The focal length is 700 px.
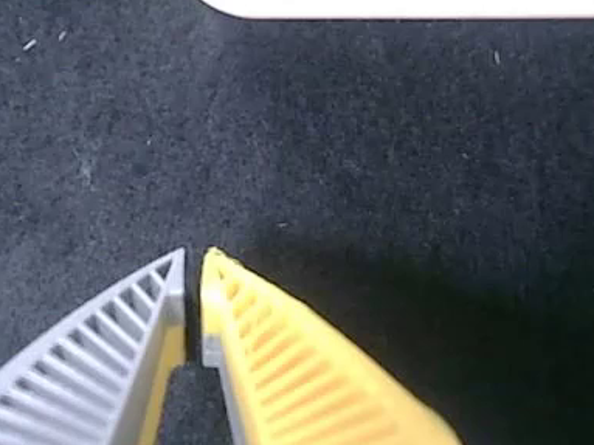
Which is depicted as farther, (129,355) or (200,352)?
(200,352)

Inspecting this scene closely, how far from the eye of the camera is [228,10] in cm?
13.5

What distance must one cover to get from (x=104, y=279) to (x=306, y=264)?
40 mm

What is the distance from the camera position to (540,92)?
13.2 centimetres

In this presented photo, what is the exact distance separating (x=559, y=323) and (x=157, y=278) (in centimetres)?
7.1

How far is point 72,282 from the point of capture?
0.459ft

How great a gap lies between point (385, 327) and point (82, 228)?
6.2cm

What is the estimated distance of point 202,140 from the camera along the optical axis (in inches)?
5.40

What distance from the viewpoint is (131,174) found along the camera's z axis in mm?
139

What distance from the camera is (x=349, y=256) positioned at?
0.443 feet

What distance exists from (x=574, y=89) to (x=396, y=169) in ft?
0.11

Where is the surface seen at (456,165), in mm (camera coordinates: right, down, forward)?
(29, -11, 133)

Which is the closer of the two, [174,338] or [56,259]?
[174,338]

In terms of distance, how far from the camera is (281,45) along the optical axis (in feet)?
0.45

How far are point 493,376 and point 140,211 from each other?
0.07 metres

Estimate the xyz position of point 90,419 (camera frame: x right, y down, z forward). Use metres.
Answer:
(-0.025, 0.024, 0.087)

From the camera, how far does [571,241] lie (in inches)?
5.19

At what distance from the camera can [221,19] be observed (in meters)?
0.14

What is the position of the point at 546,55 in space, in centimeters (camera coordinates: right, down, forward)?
(4.5, -3.1, 13.2)
